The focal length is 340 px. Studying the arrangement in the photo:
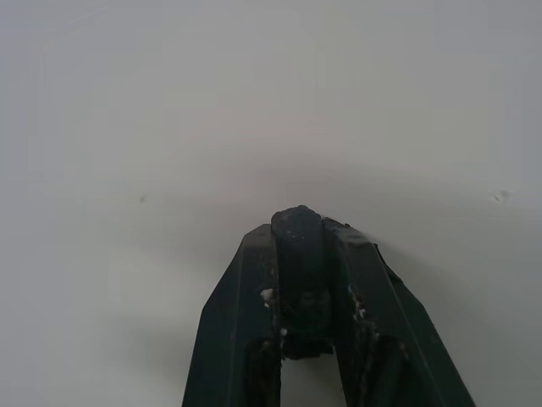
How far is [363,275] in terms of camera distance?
6.8cm

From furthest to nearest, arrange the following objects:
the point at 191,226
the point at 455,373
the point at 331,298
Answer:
the point at 191,226
the point at 331,298
the point at 455,373

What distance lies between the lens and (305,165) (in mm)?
113

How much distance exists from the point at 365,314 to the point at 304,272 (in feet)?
0.07

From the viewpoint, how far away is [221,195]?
0.11m

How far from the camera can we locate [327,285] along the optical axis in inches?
3.08

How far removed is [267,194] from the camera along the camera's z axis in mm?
111

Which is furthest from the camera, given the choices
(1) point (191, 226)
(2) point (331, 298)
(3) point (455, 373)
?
(1) point (191, 226)

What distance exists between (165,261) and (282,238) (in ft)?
0.14

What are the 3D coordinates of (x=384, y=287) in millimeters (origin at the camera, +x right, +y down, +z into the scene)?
(23, 16, 66)

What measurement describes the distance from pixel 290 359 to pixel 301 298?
0.02m

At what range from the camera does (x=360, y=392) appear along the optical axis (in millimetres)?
65

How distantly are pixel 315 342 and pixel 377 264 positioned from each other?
0.02 metres

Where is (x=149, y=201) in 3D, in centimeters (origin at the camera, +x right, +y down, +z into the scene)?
(-4.3, -0.1, 11.8)

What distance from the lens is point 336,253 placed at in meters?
0.08

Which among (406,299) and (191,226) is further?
(191,226)

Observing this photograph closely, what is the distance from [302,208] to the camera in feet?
0.32

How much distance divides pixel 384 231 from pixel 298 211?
2.8cm

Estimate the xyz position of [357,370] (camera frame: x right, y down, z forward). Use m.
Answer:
(0.017, 0.032, 0.064)

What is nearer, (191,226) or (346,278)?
(346,278)

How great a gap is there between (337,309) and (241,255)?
0.080ft

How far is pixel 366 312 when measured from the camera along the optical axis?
0.200 feet
